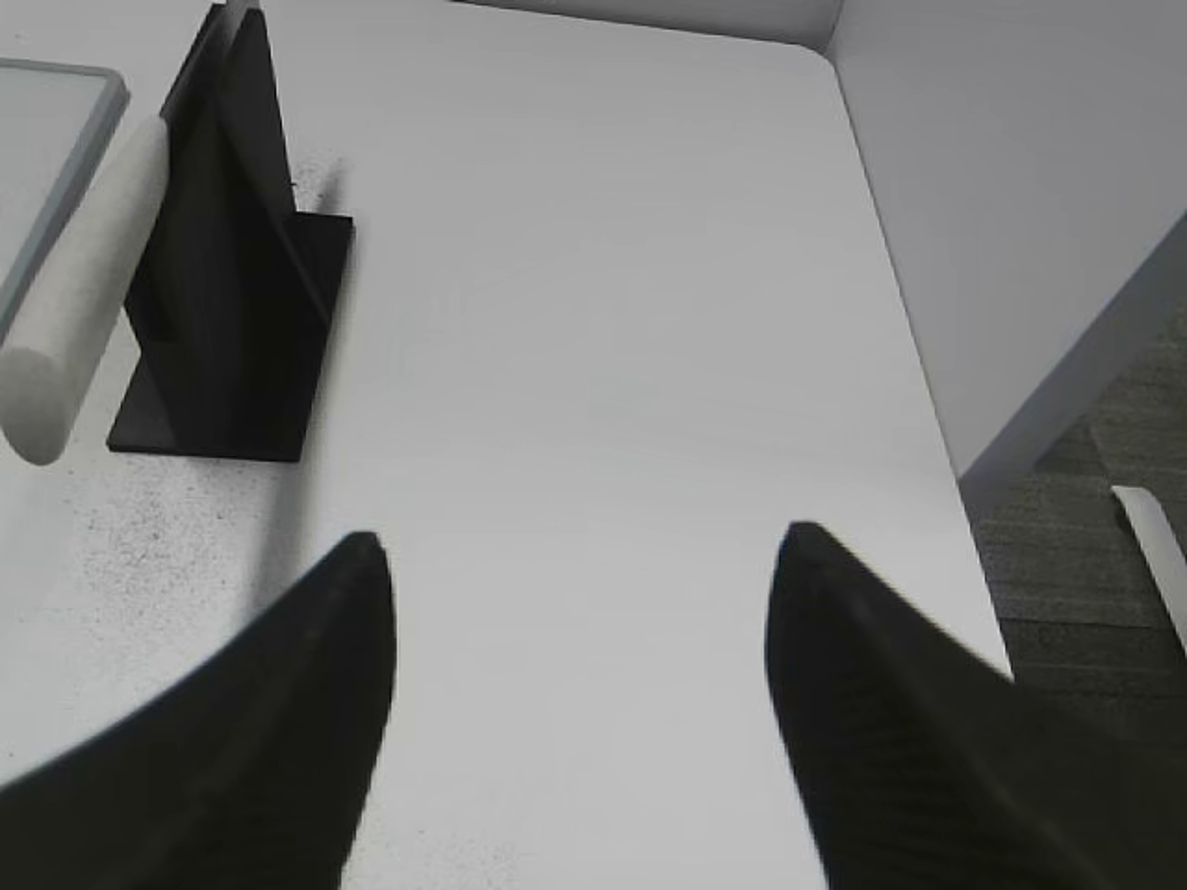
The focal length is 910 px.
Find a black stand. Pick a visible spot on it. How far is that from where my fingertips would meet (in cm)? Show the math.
Where the fingertips would meet: pixel (588, 602), depth ≈ 12.1 cm
Black stand: pixel (232, 295), depth ≈ 38.3 cm
Ahead = object depth - fingertip depth = 38.3 - 12.1 = 26.2 cm
Right of the fingertips ≈ -15.2 cm
Down from the fingertips ≈ -7.4 cm
Total distance = √(ahead² + right² + down²) = √(26.2² + (-15.2)² + (-7.4)²) = 31.2 cm
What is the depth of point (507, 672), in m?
0.353
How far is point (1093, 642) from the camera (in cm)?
122.2
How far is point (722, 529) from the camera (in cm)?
40.5
